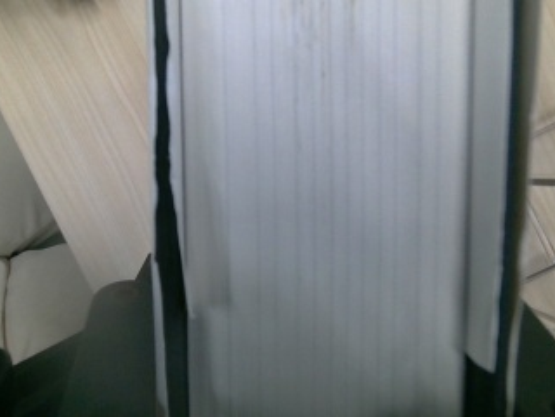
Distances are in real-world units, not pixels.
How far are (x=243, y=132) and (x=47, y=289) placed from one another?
1.217 feet

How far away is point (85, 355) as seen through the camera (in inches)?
2.33

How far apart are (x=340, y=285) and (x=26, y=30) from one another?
293 millimetres

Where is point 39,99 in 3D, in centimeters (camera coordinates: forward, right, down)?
(24.8, -16.6, -7.6)

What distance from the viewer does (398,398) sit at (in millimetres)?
64

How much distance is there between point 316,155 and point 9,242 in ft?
1.376

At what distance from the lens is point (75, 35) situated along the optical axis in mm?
247

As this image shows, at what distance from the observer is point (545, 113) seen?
0.251 m

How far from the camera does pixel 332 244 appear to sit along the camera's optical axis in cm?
6.2

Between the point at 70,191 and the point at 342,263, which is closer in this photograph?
the point at 342,263

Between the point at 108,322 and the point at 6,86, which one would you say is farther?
the point at 6,86

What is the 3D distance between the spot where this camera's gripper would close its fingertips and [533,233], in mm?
217

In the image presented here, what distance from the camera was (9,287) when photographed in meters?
0.344

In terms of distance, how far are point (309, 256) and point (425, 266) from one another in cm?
1.9

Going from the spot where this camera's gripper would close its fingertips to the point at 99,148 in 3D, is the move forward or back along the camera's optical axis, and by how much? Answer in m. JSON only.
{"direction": "forward", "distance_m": 0.138}

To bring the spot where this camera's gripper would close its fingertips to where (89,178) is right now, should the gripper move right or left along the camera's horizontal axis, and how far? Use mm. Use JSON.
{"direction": "left", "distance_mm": 131}

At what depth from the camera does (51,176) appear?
0.251 metres

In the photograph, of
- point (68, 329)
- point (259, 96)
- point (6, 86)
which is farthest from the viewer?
point (68, 329)

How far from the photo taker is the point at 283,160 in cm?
6.1

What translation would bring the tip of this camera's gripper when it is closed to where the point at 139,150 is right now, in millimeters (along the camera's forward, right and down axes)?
(139, -94, -46)

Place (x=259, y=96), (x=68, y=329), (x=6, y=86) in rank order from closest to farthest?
(x=259, y=96), (x=6, y=86), (x=68, y=329)

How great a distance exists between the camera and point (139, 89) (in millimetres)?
250

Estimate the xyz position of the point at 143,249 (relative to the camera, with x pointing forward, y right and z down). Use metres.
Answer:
(0.254, -0.093, 0.028)

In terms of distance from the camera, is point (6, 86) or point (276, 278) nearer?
point (276, 278)

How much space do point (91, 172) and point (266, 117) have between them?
23.0 cm

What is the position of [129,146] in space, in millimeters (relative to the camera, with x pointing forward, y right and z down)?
(252, -102, -42)
